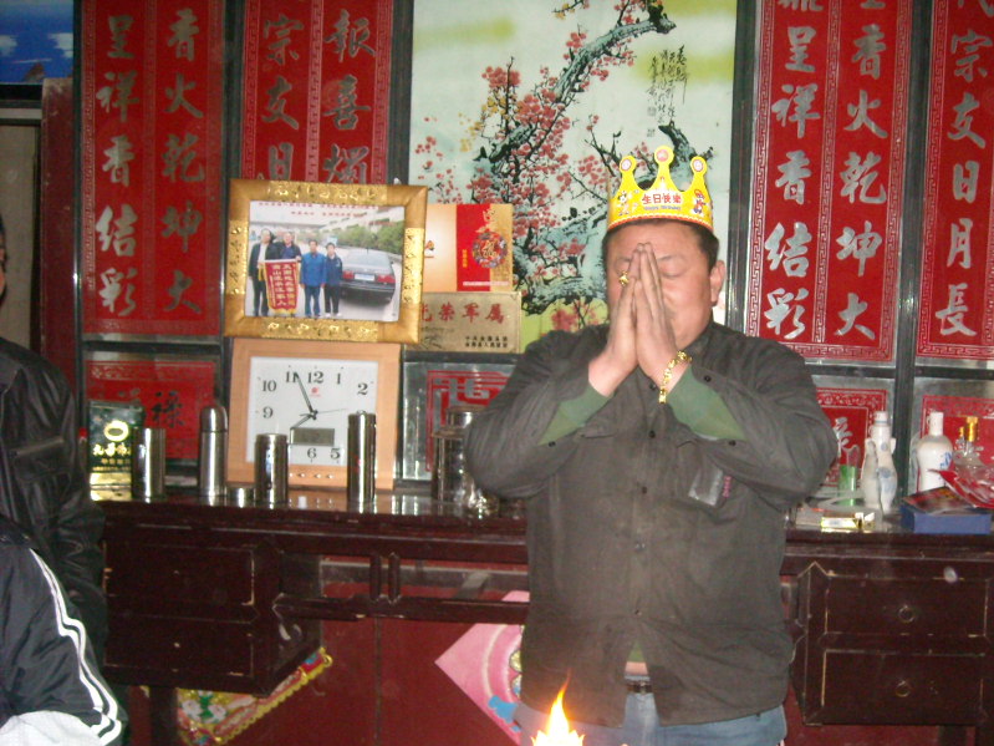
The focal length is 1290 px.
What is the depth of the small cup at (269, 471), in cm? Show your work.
Edge pixels: (271, 433), (271, 508)
True size ≈ 16.5 cm
Apparent size = 508 − 433 = 75 px
Depth = focal length × true size / apparent size = 1290 × 16.5 / 75 = 283.8 cm
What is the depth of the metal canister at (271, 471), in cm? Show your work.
Edge pixels: (271, 433), (271, 508)
True size ≈ 16.5 cm
Apparent size = 508 − 433 = 75 px
Depth = focal length × true size / apparent size = 1290 × 16.5 / 75 = 283.8 cm
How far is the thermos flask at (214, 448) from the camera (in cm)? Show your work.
Edge pixels: (214, 403), (211, 505)
True size ≈ 24.5 cm
Apparent size = √((214 − 211)² + (505 − 403)²) = 102 px
Depth = focal length × true size / apparent size = 1290 × 24.5 / 102 = 309.9 cm
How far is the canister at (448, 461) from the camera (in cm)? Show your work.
Edge pixels: (451, 425), (446, 505)
True size ≈ 18.0 cm
Apparent size = √((451 − 446)² + (505 − 425)²) = 80 px
Depth = focal length × true size / apparent size = 1290 × 18.0 / 80 = 290.2 cm
